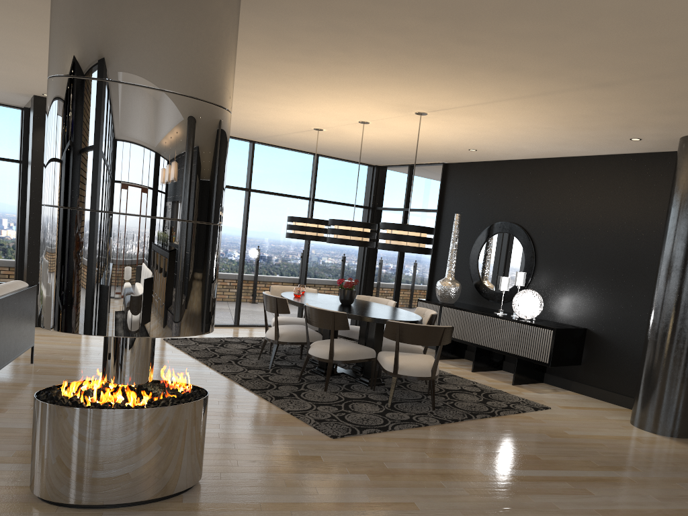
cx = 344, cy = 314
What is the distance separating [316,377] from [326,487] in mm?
2671

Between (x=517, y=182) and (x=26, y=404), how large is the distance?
6.11 meters

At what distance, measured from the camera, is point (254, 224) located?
885 cm

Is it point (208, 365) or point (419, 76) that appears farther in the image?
point (208, 365)

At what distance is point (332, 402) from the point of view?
17.5 feet

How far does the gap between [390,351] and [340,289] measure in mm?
1075

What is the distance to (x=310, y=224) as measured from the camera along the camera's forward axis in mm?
7022

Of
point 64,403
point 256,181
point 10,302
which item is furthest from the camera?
point 256,181

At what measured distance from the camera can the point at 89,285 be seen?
281cm

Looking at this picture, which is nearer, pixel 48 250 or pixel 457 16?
pixel 48 250

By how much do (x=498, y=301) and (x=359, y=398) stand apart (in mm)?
3107

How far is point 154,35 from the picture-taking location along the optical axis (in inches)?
108

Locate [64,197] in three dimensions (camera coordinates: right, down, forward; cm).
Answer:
(-130, -55, 277)

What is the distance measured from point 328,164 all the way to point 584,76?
5.75 meters

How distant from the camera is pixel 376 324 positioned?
6056 mm

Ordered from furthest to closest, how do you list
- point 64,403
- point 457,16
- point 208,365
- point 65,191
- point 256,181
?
point 256,181, point 208,365, point 457,16, point 64,403, point 65,191

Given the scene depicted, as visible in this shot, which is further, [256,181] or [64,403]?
[256,181]

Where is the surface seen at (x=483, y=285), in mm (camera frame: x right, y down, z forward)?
(1894, -403, 8060)

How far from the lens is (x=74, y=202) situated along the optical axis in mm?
2763

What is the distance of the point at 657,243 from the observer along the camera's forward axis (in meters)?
6.21

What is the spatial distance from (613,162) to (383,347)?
3.31 m

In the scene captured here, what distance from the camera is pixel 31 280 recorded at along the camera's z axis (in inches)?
282

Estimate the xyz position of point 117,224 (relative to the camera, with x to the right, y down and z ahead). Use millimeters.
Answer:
(-1070, -425, 2798)
